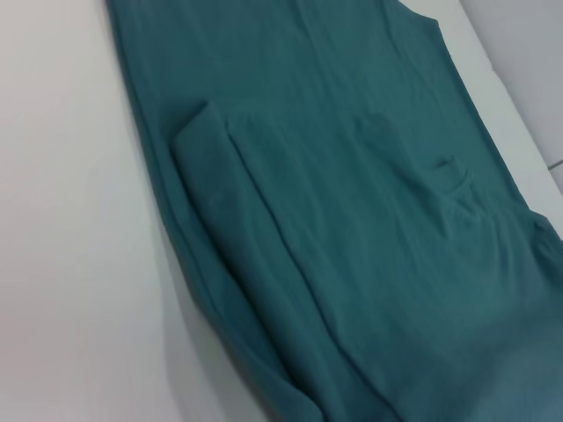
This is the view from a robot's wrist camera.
<question>Estimate how far from the lens the spot at 507,93 is.
A) 56.0 inches
B) 22.4 inches
C) 35.4 inches</question>
<answer>C) 35.4 inches</answer>
<question>Which sits further from the lens, the spot at 555,127 or the spot at 420,70?
A) the spot at 420,70
B) the spot at 555,127</question>
<answer>B) the spot at 555,127</answer>
<question>Which is closest to the camera between the spot at 400,50 and the spot at 523,147?
A) the spot at 523,147
B) the spot at 400,50</question>
<answer>B) the spot at 400,50</answer>
